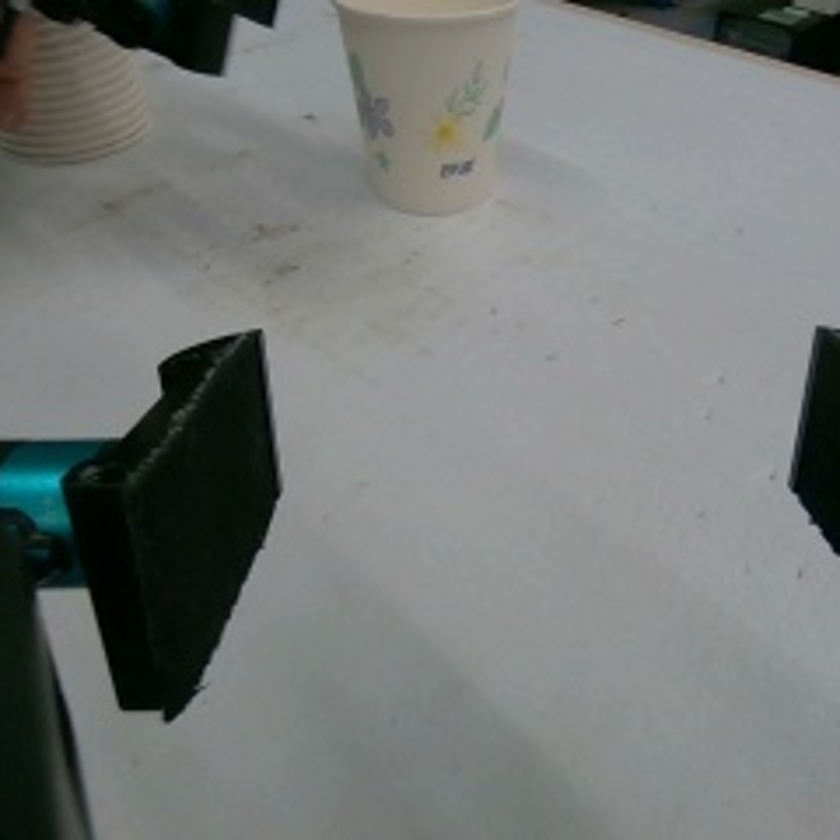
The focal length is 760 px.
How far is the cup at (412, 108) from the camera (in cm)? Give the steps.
Actual size ≈ 5.6 cm
Endpoints: (358, 108), (502, 108)
Size in the image = 502 − 358 = 144 px
Depth = focal length × actual size ÷ size in the image = 760 × 5.6 ÷ 144 = 29.6 cm
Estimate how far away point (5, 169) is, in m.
0.35
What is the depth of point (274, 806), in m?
0.15
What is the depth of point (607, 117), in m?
0.40
